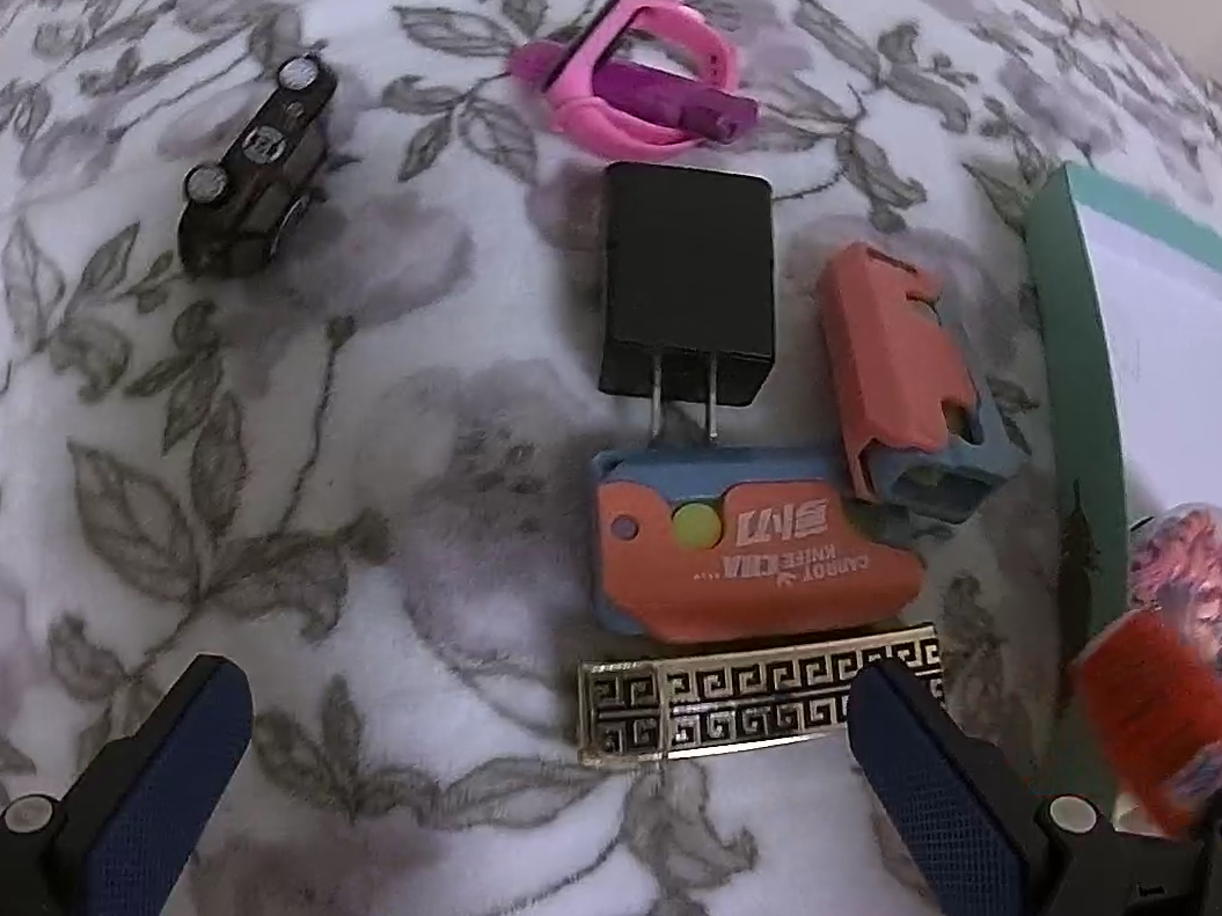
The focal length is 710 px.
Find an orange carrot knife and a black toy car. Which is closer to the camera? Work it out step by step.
Orange carrot knife: pixel (758, 556), depth ≈ 13.8 cm
Black toy car: pixel (258, 174), depth ≈ 16.7 cm
Comparison: 13.8 < 16.7
Closer to the camera: orange carrot knife
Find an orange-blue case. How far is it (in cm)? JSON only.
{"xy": [908, 383], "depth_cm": 13.3}
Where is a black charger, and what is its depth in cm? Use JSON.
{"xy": [688, 290], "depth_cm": 15.1}
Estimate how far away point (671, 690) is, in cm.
13.9
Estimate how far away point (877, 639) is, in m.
0.143
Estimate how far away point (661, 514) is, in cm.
14.1
